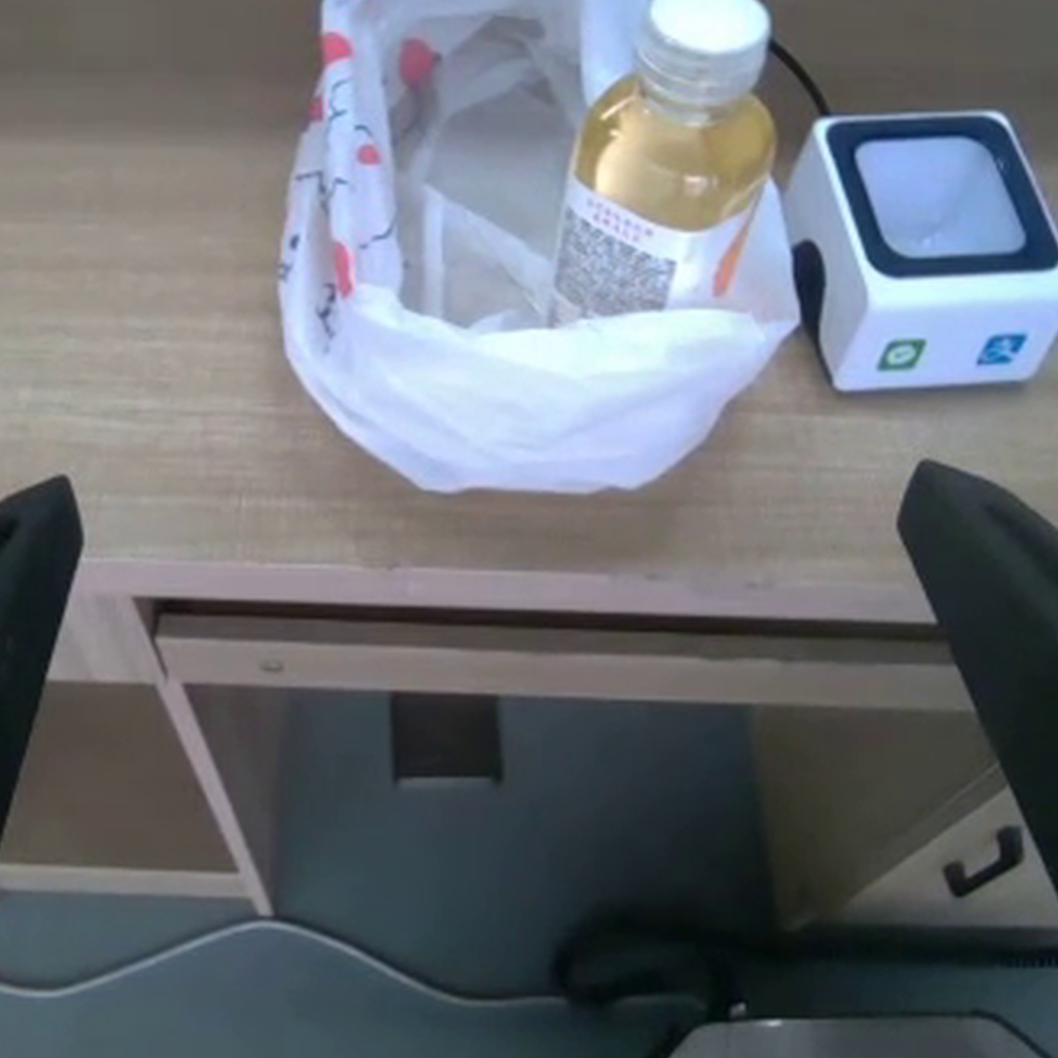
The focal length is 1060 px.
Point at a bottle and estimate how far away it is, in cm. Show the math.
Location: (678, 133)
Endpoints: (579, 142), (766, 180)
Size in pixels = √((766 - 579)² + (180 - 142)²) = 191 px
Actual size ≈ 6.0 cm
Distance = focal length · actual size / size in pixels = 1060 · 6.0 / 191 = 33.3 cm
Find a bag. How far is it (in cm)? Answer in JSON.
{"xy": [475, 43], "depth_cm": 54.2}
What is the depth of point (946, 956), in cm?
99.9
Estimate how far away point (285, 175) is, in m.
0.521
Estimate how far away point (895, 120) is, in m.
0.447
